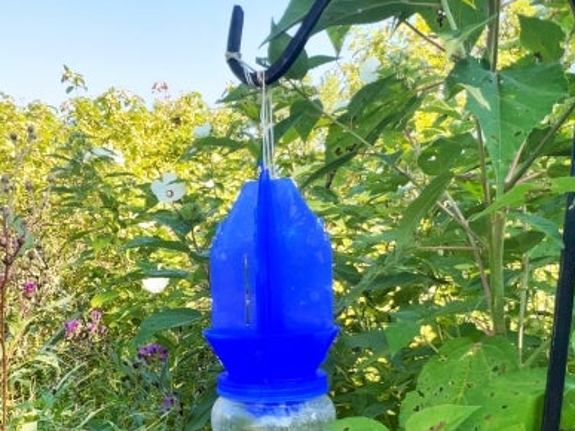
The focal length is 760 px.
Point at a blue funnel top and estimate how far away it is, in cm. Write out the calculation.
Position in the image: (271, 295)
Edges: (265, 170), (277, 402)
Span in the image = √((277 − 265)² + (402 − 170)²) = 232 px
True span ≈ 17.3 cm
Distance from the camera = focal length × true span / span in the image = 760 × 17.3 / 232 = 56.7 cm
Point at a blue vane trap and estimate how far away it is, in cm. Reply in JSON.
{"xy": [271, 376], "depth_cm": 56.5}
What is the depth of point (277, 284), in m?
0.562
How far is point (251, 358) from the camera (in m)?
0.562
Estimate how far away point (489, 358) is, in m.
0.660
